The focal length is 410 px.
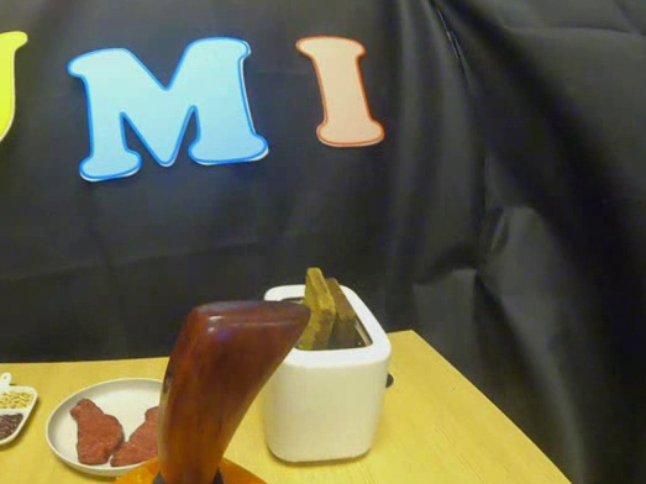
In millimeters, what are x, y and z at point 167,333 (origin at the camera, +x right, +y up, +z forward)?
(-328, -223, 781)

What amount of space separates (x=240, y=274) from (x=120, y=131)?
1.379 feet

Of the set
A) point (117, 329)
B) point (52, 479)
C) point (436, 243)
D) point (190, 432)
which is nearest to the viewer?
point (190, 432)

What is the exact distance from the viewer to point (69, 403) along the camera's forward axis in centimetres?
43.6

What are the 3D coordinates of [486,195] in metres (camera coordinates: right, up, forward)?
(0.436, 0.144, 0.977)

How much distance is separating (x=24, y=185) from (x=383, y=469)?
82.1 centimetres

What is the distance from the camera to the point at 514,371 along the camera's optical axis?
0.801m

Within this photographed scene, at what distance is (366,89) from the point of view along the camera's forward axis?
0.904m

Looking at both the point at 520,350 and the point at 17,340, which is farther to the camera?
the point at 520,350

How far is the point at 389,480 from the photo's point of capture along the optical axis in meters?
0.368

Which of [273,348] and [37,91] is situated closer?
[273,348]

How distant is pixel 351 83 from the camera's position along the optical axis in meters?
0.886

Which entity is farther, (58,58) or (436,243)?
(436,243)

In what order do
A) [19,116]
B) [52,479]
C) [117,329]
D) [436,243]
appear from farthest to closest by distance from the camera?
[436,243] > [117,329] > [19,116] > [52,479]

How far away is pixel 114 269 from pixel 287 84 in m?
0.591

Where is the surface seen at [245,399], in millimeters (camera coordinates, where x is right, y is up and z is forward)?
(-17, -43, 88)

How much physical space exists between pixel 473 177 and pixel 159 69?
0.784 metres

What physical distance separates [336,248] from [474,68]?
2.240 feet

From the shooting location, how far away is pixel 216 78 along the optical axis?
75.6 centimetres

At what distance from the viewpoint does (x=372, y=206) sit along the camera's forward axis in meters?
0.932

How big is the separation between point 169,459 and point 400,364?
0.596m

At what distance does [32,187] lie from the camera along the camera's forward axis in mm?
623

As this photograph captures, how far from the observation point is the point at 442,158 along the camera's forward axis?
3.136 ft
